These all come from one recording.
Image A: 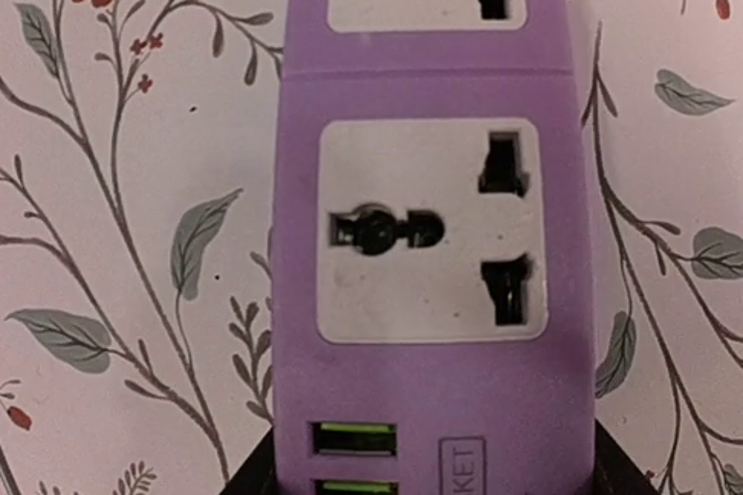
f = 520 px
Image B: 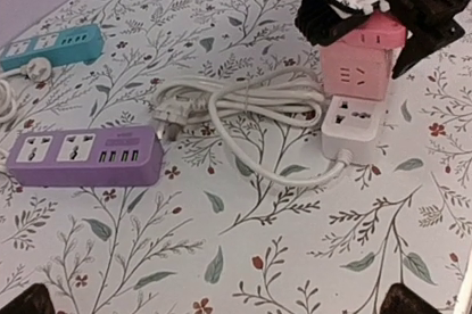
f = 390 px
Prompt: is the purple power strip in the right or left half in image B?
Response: Left.

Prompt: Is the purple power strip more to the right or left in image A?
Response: Right.

